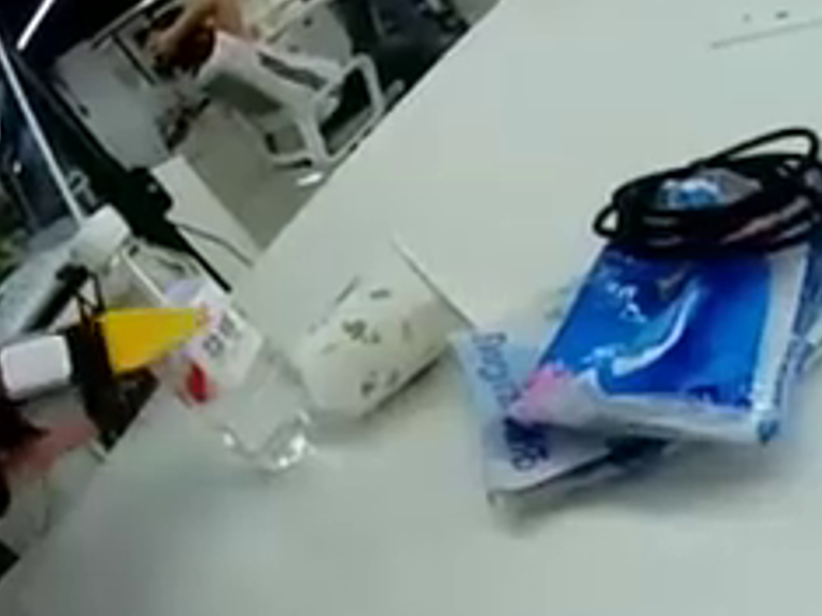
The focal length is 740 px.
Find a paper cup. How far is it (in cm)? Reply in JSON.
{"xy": [393, 323], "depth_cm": 36.2}
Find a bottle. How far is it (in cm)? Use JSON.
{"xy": [229, 372], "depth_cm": 36.3}
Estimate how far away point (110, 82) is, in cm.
444.5
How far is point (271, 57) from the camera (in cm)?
238.0
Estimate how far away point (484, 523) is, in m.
0.296
